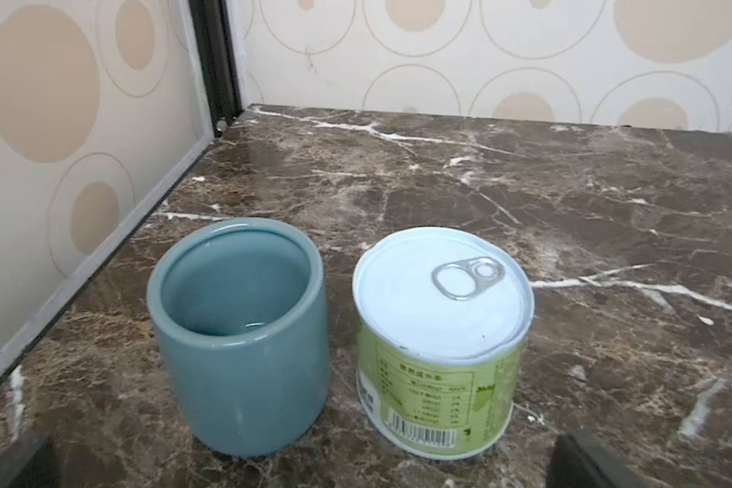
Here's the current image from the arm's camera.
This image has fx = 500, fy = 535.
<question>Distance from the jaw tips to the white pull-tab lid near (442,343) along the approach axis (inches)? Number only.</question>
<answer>3.2</answer>
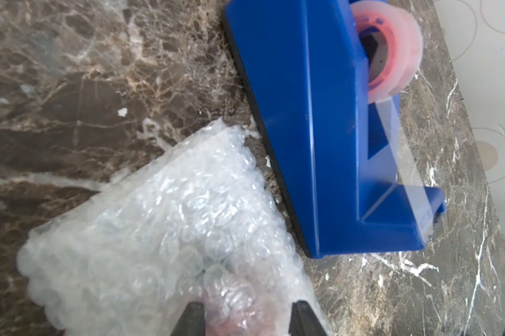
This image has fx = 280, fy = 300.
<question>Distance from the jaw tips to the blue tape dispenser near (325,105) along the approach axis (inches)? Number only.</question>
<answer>2.7</answer>
